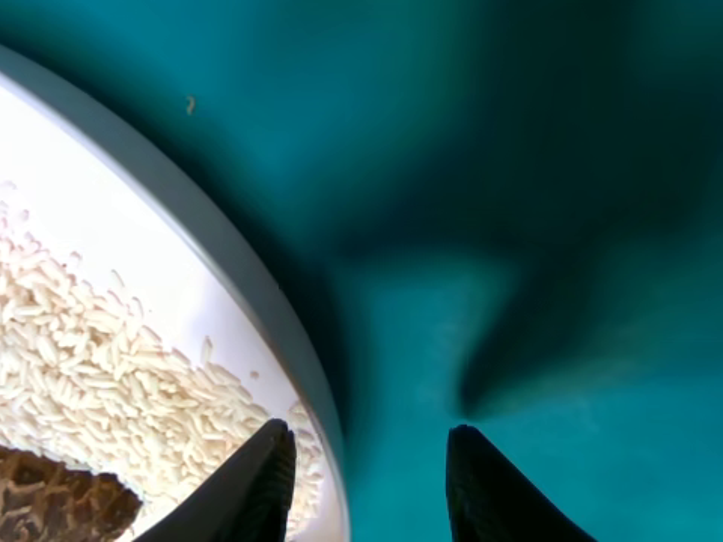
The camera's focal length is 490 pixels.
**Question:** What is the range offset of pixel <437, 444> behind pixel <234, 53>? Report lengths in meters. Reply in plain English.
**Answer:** In this image, pixel <437, 444> is behind pixel <234, 53> by roughly 0.031 metres.

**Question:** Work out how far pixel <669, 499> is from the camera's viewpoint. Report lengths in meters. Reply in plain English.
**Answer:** Pixel <669, 499> appears at a camera distance of 0.099 metres.

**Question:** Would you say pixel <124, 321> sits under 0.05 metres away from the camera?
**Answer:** No.

